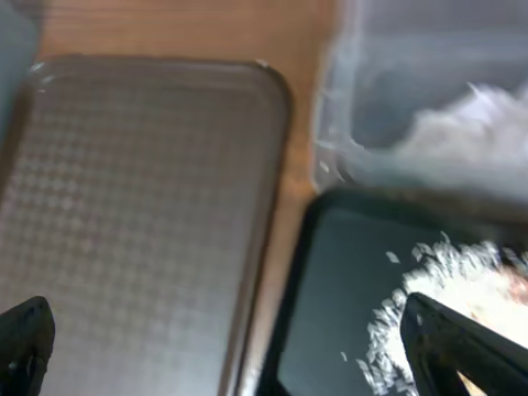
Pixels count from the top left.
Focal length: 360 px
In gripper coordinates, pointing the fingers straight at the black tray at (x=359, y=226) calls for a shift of 108mm right and 66mm down.
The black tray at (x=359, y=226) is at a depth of 280mm.
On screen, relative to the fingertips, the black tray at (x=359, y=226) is higher.
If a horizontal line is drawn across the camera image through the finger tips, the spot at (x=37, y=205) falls above it.
